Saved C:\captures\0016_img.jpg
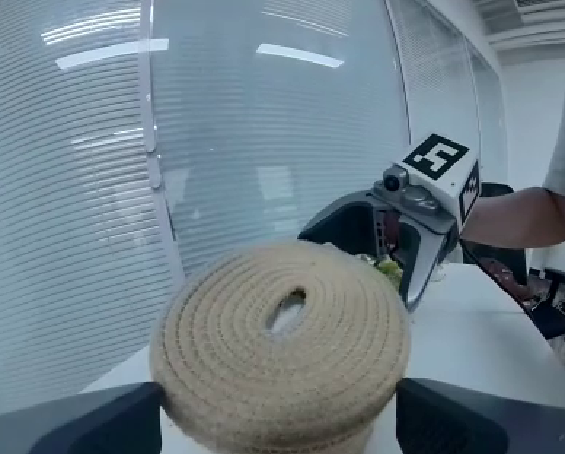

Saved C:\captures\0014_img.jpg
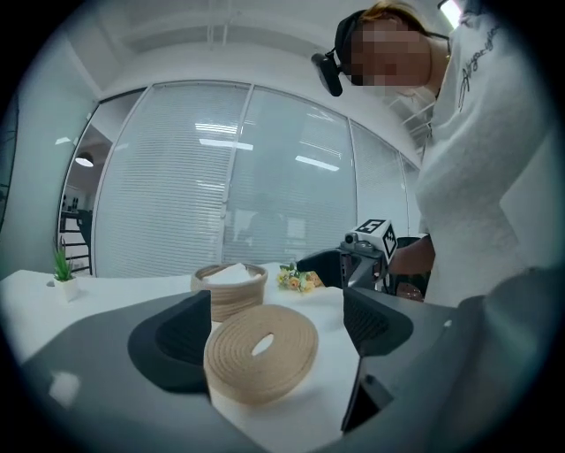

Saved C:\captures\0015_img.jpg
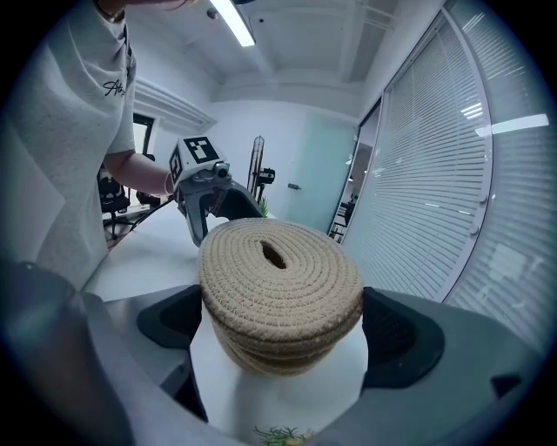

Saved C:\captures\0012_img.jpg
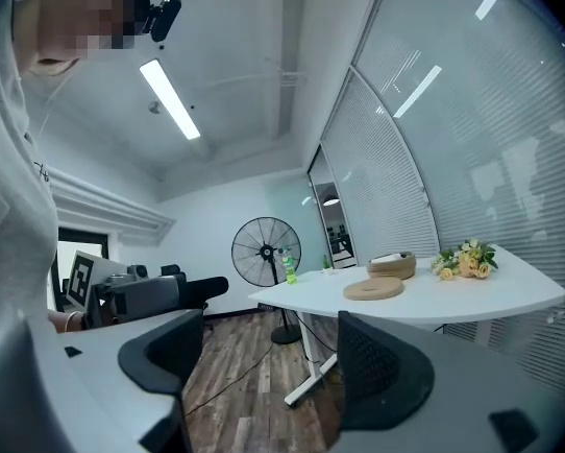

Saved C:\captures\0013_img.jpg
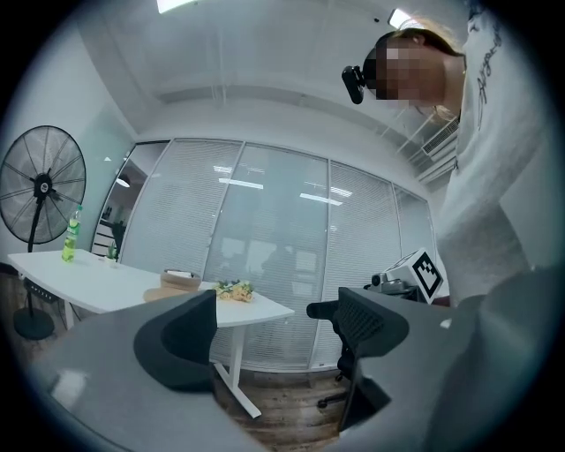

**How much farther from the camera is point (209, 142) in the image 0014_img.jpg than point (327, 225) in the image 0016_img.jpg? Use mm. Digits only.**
519

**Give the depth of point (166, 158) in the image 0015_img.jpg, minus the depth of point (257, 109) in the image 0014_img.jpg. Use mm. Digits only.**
1037

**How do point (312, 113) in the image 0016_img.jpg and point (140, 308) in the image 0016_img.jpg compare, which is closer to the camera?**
point (140, 308) in the image 0016_img.jpg

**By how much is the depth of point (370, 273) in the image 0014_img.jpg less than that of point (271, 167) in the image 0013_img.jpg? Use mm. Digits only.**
1235

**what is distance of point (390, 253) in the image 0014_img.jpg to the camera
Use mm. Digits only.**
217

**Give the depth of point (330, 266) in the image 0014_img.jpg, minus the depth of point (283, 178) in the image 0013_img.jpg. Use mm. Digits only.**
-1094

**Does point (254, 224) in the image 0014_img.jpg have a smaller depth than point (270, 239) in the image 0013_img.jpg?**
yes

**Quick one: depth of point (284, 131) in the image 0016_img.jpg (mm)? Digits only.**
719

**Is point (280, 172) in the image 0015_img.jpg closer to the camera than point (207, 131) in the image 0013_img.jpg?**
no

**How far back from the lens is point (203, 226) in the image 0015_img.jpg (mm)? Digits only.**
171

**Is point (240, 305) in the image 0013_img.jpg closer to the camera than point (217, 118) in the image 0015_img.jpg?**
yes

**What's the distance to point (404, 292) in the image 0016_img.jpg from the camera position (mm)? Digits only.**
163

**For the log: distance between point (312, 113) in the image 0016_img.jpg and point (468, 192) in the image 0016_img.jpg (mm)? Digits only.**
678

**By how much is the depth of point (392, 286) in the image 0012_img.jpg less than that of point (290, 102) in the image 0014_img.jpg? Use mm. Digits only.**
526

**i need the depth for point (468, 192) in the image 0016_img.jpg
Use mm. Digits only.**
188

